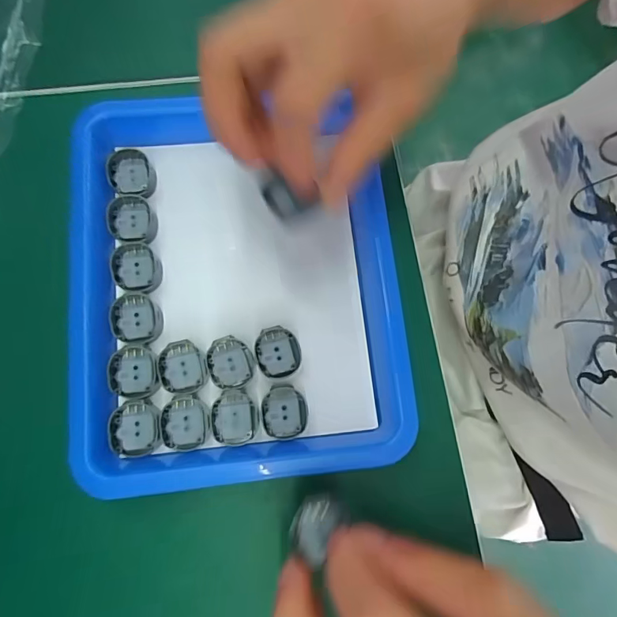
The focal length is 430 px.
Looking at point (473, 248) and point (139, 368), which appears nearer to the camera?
point (139, 368)

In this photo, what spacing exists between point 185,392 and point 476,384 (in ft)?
0.687

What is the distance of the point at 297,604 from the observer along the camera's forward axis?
0.163m

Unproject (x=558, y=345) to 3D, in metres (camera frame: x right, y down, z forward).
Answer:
(0.132, 0.020, 0.228)

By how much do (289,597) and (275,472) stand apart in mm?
58

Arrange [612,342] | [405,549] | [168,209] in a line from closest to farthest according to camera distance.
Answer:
[405,549], [612,342], [168,209]

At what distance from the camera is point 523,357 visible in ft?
0.805

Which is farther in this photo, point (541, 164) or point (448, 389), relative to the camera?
point (448, 389)

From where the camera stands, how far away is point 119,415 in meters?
0.229

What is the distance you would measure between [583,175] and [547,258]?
49mm

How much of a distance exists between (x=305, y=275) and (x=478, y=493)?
222 millimetres

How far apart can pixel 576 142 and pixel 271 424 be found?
0.235m

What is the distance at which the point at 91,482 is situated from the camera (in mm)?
209

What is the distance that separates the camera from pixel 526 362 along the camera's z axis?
0.244 meters

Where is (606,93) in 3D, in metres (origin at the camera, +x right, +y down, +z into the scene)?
(0.161, -0.116, 0.233)

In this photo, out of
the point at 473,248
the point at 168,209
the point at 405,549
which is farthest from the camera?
the point at 473,248

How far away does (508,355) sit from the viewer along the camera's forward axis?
25.4 cm

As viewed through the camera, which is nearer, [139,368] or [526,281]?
[139,368]

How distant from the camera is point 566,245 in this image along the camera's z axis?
0.246 metres

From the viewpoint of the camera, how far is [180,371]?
237mm

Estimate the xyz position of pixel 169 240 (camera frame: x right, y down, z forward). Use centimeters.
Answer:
(-8.3, -4.0, 25.7)

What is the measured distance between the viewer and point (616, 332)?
0.203m

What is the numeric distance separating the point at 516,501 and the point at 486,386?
0.305 feet
